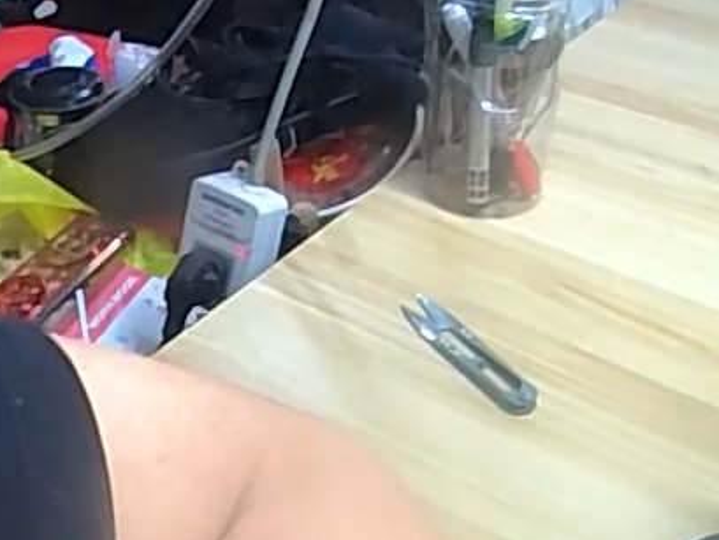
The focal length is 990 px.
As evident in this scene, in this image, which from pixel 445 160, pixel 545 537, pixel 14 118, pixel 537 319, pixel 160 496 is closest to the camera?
pixel 160 496

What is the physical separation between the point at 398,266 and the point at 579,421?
153 mm

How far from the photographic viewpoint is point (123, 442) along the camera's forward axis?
0.650 feet

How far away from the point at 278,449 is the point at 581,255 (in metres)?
0.441

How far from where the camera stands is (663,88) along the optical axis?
31.79 inches

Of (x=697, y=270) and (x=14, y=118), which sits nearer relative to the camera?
(x=697, y=270)

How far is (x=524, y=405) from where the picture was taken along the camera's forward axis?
1.676 feet

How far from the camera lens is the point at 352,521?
0.690ft

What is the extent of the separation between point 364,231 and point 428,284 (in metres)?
0.067

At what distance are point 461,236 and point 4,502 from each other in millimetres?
490

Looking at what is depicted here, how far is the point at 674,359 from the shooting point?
0.546 metres

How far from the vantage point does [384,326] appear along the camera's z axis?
1.856ft

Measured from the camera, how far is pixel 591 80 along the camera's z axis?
0.815m

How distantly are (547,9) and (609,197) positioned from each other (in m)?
0.154

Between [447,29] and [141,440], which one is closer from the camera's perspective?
[141,440]

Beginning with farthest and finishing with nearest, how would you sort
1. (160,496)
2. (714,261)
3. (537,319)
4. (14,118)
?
(14,118)
(714,261)
(537,319)
(160,496)

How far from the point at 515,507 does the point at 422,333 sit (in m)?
0.128

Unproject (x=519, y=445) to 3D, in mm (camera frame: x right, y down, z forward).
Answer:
(80, 88, 498)

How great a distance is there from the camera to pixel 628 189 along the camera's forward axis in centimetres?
69.4

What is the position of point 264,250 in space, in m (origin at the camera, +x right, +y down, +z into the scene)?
(-0.062, -0.013, 0.648)

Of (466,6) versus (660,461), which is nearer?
(660,461)

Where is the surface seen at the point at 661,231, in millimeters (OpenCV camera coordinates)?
(201, -26, 657)

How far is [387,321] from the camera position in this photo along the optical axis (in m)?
0.570
